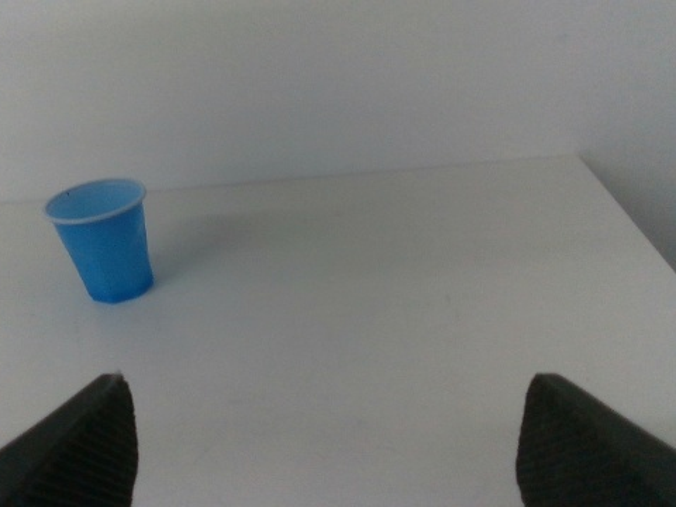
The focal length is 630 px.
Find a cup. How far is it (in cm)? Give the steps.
Pixel: (104, 242)
Edges: (93, 182), (105, 302)
Span in pixels = sqrt((105 - 93)^2 + (302 - 182)^2) = 121 px
Actual span ≈ 9.3 cm
Depth = focal length * actual span / span in pixels = 630 * 9.3 / 121 = 48.4 cm
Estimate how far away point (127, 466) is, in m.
0.113
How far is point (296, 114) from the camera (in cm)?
61.3
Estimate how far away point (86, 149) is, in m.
0.635
